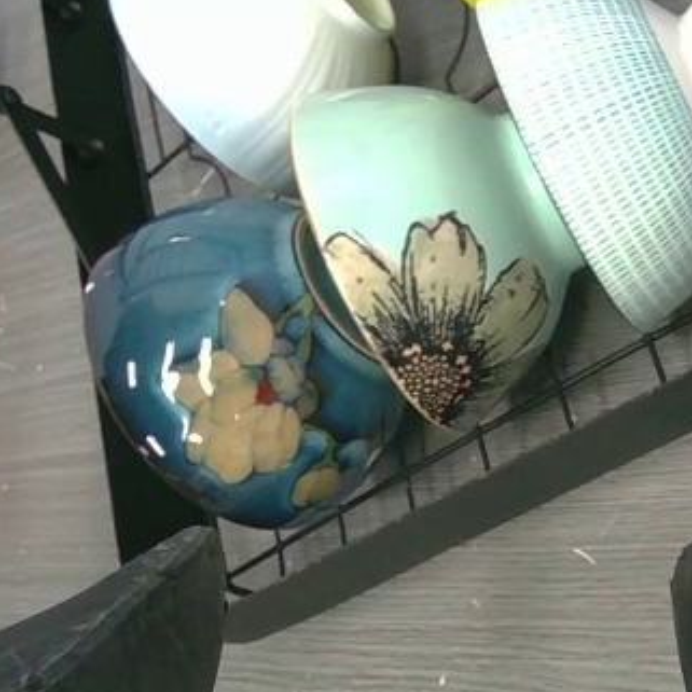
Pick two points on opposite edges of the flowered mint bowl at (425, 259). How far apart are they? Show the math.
Real size ≈ 9.8 cm
Opposite edges: (362, 88), (515, 380)
Size in pixels = √((515 − 362)² + (380 − 88)²) = 330 px
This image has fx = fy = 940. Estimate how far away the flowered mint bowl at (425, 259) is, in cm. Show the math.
Distance from the camera = focal length × real size / size in pixels = 940 × 9.8 / 330 = 27.9 cm
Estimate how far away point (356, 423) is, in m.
0.307
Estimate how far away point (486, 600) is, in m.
0.354
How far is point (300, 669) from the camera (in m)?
0.400
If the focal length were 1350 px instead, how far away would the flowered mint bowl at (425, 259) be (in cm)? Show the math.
Distance from the camera = focal length × real size / size in pixels = 1350 × 9.8 / 330 = 40.1 cm
